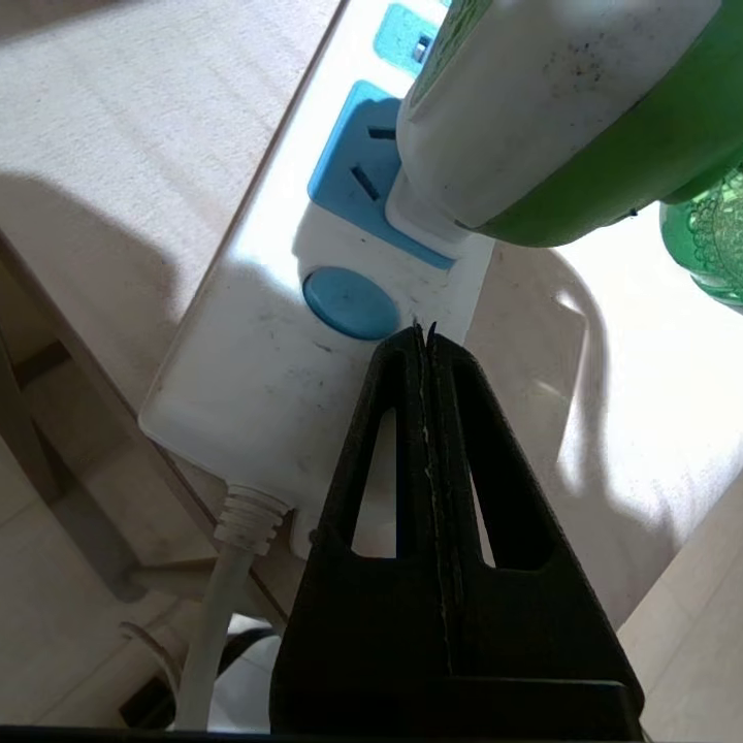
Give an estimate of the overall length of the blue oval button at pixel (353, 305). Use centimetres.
2.1 centimeters
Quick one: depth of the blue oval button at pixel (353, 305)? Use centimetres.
13.7 centimeters
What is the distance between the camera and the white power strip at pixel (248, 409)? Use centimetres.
12.9 centimeters
